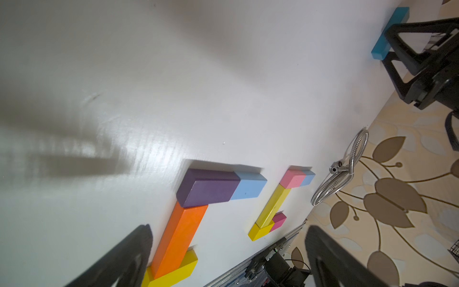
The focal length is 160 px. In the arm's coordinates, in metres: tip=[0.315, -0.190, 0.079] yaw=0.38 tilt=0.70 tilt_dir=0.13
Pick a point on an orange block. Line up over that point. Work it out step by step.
Orange block: at (185, 218)
Going straight down, the gripper lands at: (182, 170)
Gap right in the image ~ -0.011 m
Gap up in the image ~ -0.043 m
Image right, in the arm's axes = (cos(yaw), sin(yaw)) = (cos(0.38), sin(0.38)) = (0.929, 0.371)
Image up, in the arm's axes = (-sin(yaw), cos(yaw)) = (-0.371, 0.929)
Move = gap right * image right + gap up * image up = -0.011 * (0.929, 0.371) + (-0.043) * (-0.371, 0.929) = (0.006, -0.044) m
Goal = tip + move = (0.315, -0.190) + (0.006, -0.044) = (0.321, -0.234) m
Distance to move = sqrt(0.006**2 + (-0.044)**2) = 0.044 m
Lined up already (within 0.02 m)? 0.044 >= 0.02, so no
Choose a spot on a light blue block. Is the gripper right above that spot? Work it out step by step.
Light blue block: at (400, 15)
Going straight down, the gripper lands at: (182, 170)
Gap right in the image ~ 0.348 m
Gap up in the image ~ 0.099 m
Image right, in the arm's axes = (cos(yaw), sin(yaw)) = (cos(0.38), sin(0.38)) = (0.929, 0.371)
Image up, in the arm's axes = (-sin(yaw), cos(yaw)) = (-0.371, 0.929)
Move = gap right * image right + gap up * image up = 0.348 * (0.929, 0.371) + 0.099 * (-0.371, 0.929) = (0.287, 0.221) m
Goal = tip + move = (0.315, -0.190) + (0.287, 0.221) = (0.602, 0.031) m
Distance to move = sqrt(0.287**2 + 0.221**2) = 0.362 m
Lined up (within 0.02 m)? 0.362 >= 0.02, so no
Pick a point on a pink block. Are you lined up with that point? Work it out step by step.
Pink block: at (294, 176)
Going straight down, the gripper lands at: (182, 170)
Gap right in the image ~ 0.175 m
Gap up in the image ~ -0.109 m
Image right, in the arm's axes = (cos(yaw), sin(yaw)) = (cos(0.38), sin(0.38)) = (0.929, 0.371)
Image up, in the arm's axes = (-sin(yaw), cos(yaw)) = (-0.371, 0.929)
Move = gap right * image right + gap up * image up = 0.175 * (0.929, 0.371) + (-0.109) * (-0.371, 0.929) = (0.203, -0.036) m
Goal = tip + move = (0.315, -0.190) + (0.203, -0.036) = (0.518, -0.226) m
Distance to move = sqrt(0.203**2 + (-0.036)**2) = 0.206 m
Lined up (within 0.02 m)? 0.206 >= 0.02, so no
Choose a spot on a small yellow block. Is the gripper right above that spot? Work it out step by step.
Small yellow block: at (257, 232)
Going straight down, the gripper lands at: (182, 170)
Gap right in the image ~ 0.105 m
Gap up in the image ~ -0.210 m
Image right, in the arm's axes = (cos(yaw), sin(yaw)) = (cos(0.38), sin(0.38)) = (0.929, 0.371)
Image up, in the arm's axes = (-sin(yaw), cos(yaw)) = (-0.371, 0.929)
Move = gap right * image right + gap up * image up = 0.105 * (0.929, 0.371) + (-0.210) * (-0.371, 0.929) = (0.175, -0.156) m
Goal = tip + move = (0.315, -0.190) + (0.175, -0.156) = (0.490, -0.346) m
Distance to move = sqrt(0.175**2 + (-0.156)**2) = 0.234 m
Lined up (within 0.02 m)? 0.234 >= 0.02, so no
